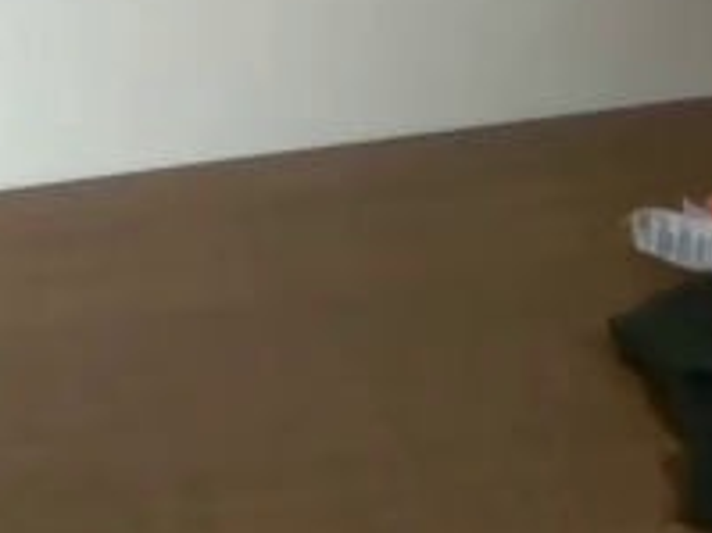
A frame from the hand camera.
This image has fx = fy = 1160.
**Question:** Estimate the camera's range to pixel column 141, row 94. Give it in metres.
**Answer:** 0.603 metres

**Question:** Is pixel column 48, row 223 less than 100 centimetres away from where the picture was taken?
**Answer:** yes

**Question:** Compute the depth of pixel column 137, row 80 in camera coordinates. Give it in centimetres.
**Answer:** 59.9 centimetres

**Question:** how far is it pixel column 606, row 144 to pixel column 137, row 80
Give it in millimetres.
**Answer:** 240 millimetres

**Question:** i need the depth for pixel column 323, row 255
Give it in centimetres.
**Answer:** 53.2 centimetres

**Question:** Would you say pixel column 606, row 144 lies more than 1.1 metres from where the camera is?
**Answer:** no

